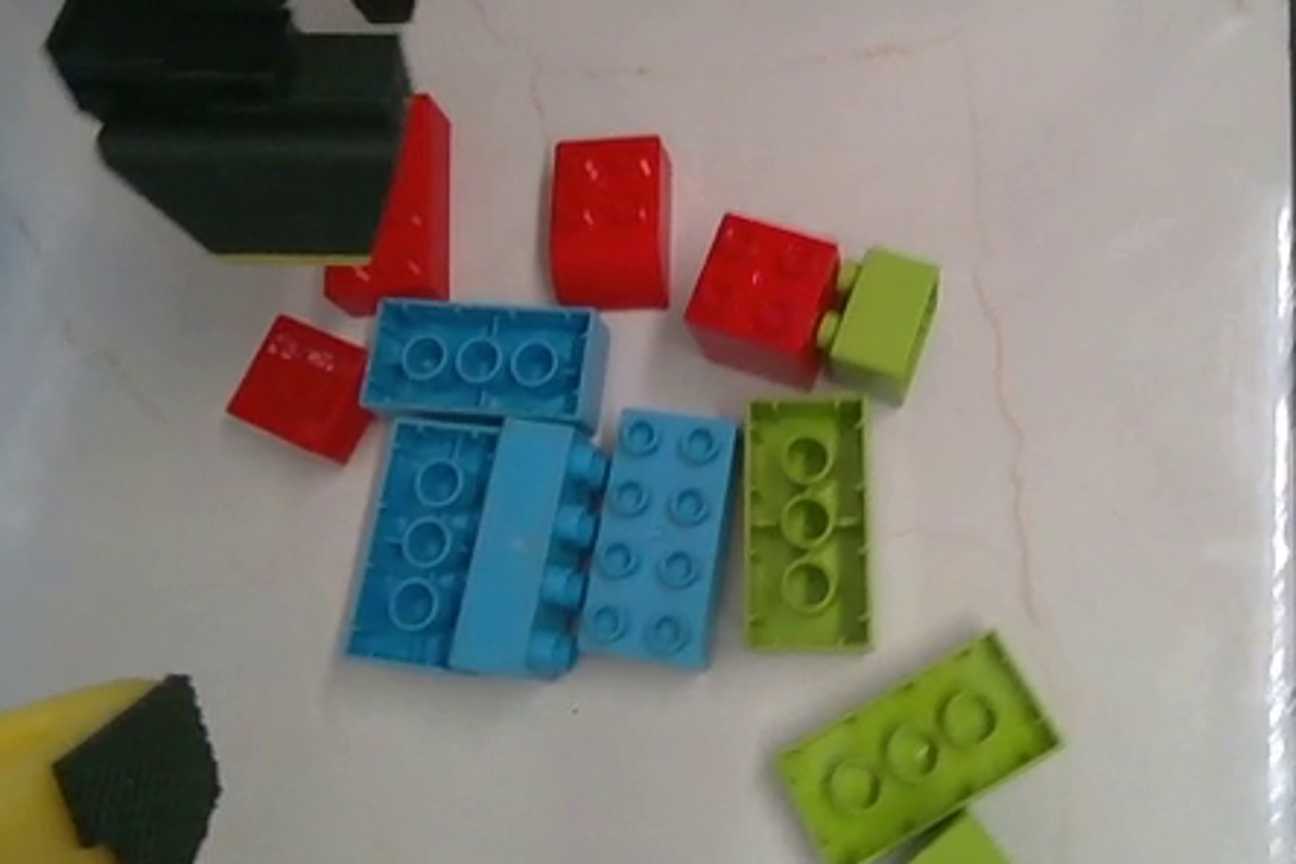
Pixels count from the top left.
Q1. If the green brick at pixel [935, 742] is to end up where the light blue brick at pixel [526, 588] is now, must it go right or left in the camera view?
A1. left

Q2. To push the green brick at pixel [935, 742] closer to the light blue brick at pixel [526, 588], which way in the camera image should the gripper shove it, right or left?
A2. left

